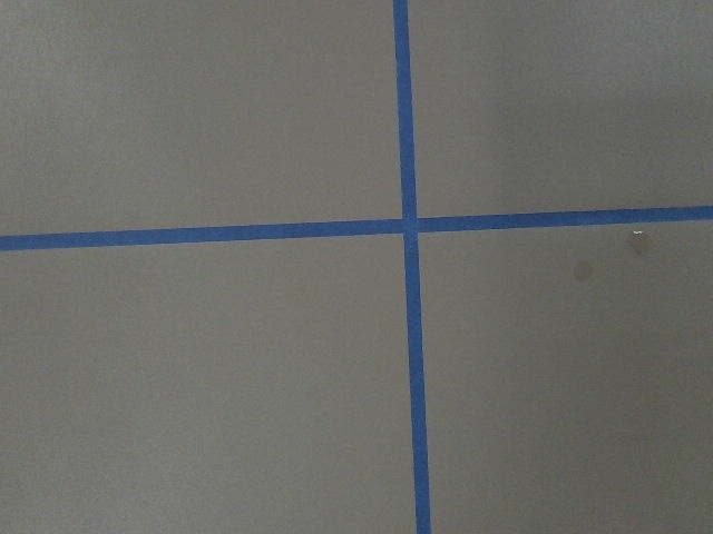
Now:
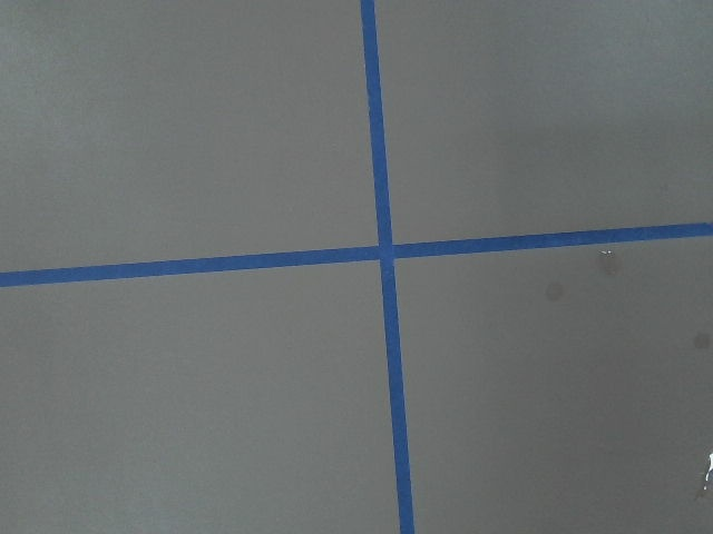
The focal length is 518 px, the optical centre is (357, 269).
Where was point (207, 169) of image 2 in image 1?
[227, 134]
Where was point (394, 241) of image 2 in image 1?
[419, 214]
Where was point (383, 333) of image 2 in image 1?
[405, 309]
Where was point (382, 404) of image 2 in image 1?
[402, 381]
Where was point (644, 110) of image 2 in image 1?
[681, 86]
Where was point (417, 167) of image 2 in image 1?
[445, 138]
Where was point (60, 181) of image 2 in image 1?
[73, 142]
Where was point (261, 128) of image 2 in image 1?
[284, 92]
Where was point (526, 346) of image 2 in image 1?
[551, 326]
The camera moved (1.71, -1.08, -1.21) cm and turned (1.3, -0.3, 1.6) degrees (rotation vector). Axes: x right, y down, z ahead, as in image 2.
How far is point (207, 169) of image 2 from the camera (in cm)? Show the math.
Same point in image 1: (227, 134)
Lens distortion: small
With the camera's turn undone = (227, 134) rotated by (-1.3, 0.3, -1.6) degrees = (227, 150)
Shift in x = 227 - 207 = 20 px
Pixels from centre = 227 - 357 = -130 px
Depth = (focal length * move right - pixels from centre * move ahead) / shift = (518 * 1.71 - (-130) * (-1.21)) / 20 = (885.78 - 157.3) / 20 = 728.48 / 20 = 36.4 cm
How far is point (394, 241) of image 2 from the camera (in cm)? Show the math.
Same point in image 1: (419, 214)
Lens distortion: small
With the camera's turn undone = (419, 214) rotated by (-1.3, 0.3, -1.6) degrees = (420, 224)
Shift in x = 420 - 394 = 26 px
Pixels from centre = 420 - 357 = 63 px
Depth = (focal length * move right - pixels from centre * move ahead) / shift = (518 * 1.71 - 63 * (-1.21)) / 26 = (885.78 - (-76.23)) / 26 = 962.01 / 26 = 37.0 cm
